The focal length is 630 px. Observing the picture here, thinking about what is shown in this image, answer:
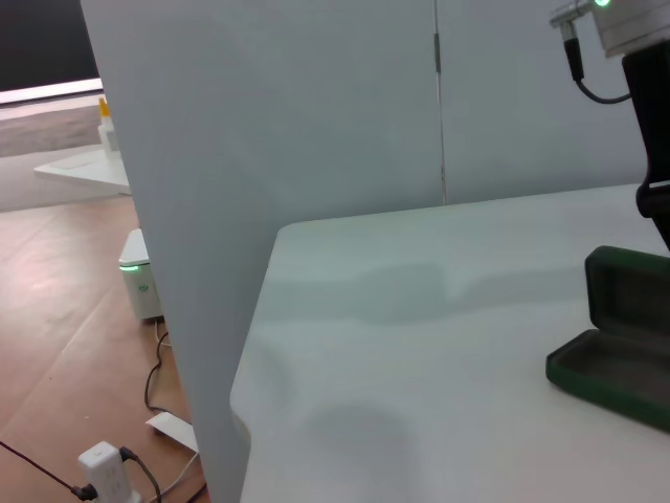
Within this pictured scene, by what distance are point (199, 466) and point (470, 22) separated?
3.876ft

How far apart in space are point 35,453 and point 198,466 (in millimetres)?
442

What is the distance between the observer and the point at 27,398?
71.49 inches

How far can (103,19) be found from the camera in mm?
724

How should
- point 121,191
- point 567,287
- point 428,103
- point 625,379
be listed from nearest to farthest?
point 625,379 → point 567,287 → point 428,103 → point 121,191

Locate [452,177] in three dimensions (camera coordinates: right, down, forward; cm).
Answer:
(14.4, -9.9, 82.6)

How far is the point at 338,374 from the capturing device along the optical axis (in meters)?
0.485

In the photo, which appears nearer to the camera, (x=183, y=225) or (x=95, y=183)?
(x=183, y=225)

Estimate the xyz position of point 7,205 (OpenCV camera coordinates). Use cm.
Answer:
(-182.6, -25.9, 349.7)

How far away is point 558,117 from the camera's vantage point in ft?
2.622

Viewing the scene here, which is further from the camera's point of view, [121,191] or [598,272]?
[121,191]

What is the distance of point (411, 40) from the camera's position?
0.748 meters

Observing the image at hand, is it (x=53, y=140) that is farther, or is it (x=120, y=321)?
(x=53, y=140)

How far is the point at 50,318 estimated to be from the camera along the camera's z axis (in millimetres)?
2255

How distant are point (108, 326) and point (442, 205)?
1.641 metres

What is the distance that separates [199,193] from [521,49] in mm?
435

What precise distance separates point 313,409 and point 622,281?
0.783 feet

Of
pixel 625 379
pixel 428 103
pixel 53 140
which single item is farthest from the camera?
pixel 53 140

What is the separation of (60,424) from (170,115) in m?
1.232

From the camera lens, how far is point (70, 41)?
99.77 inches

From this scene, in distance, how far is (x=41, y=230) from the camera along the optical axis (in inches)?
122.92

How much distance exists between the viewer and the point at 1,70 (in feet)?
8.528

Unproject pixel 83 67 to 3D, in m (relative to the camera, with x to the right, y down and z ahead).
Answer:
(-1.044, -0.749, 2.581)
